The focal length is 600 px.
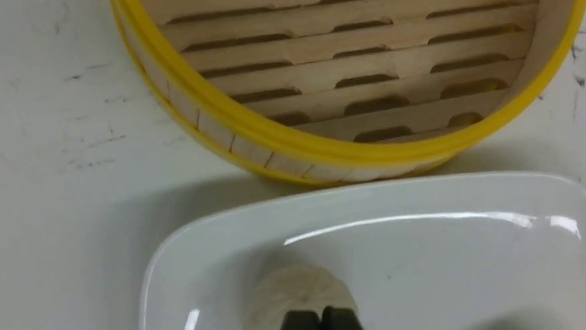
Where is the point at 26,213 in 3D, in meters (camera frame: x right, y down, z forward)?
(-0.121, 0.022, 0.275)

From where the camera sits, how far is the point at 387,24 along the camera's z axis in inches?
11.73

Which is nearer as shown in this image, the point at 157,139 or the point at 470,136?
the point at 470,136

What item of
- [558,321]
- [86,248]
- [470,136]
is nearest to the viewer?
[470,136]

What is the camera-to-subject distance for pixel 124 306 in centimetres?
27.4

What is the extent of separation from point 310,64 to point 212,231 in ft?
0.297

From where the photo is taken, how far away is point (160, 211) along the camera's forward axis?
28.6 cm

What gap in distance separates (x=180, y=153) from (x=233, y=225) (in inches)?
1.84

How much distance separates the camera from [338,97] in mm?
286

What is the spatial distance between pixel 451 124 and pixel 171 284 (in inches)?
6.01

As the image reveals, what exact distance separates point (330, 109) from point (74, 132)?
12.1cm

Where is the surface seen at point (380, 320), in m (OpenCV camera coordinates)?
(0.043, 0.076, 0.290)

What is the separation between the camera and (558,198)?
302 millimetres

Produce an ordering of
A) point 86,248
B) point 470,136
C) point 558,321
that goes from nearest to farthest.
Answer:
point 470,136, point 86,248, point 558,321

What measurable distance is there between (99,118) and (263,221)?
9.3 centimetres

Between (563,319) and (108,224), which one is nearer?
(108,224)

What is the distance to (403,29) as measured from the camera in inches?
11.76

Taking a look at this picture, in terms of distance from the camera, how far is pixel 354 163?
0.247 metres

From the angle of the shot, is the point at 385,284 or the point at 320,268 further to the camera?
the point at 385,284

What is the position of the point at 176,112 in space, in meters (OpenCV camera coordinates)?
(-0.054, -0.024, 0.281)

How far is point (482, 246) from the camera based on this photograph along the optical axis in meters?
0.306

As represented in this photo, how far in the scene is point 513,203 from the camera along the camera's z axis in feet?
1.001
